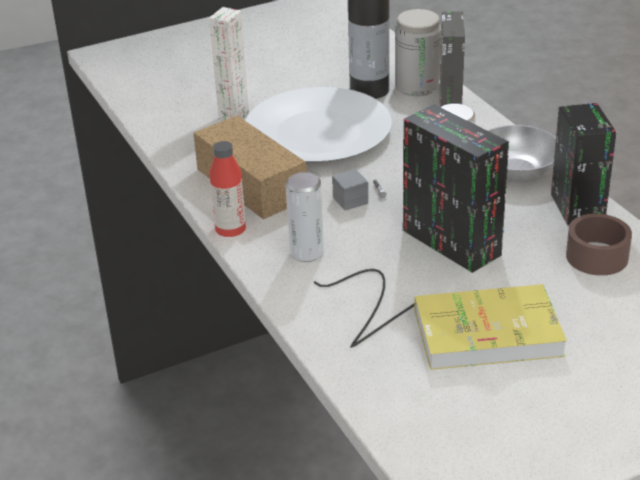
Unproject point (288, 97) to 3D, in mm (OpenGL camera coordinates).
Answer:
(-58, 264, -2234)

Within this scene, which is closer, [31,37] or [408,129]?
[408,129]

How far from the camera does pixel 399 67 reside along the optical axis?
2238 millimetres

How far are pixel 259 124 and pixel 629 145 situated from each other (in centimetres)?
198.6

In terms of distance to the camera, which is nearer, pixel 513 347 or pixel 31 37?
pixel 513 347

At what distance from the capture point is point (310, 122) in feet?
7.17

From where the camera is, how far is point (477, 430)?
1540mm

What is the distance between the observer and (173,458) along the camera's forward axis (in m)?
2.78

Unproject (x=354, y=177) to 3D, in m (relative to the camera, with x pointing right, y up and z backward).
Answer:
(0.056, 0.101, -1.955)

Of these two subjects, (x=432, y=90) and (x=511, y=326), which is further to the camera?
(x=432, y=90)

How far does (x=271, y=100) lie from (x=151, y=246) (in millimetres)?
721

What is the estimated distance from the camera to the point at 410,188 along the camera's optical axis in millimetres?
1842

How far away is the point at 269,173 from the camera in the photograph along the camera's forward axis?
1.92m

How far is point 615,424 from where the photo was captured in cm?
154.0

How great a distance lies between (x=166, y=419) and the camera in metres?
2.88

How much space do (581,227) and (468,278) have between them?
0.646 ft

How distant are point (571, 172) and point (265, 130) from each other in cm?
58.0

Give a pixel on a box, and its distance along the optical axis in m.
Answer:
(454, 186), 1.756 m
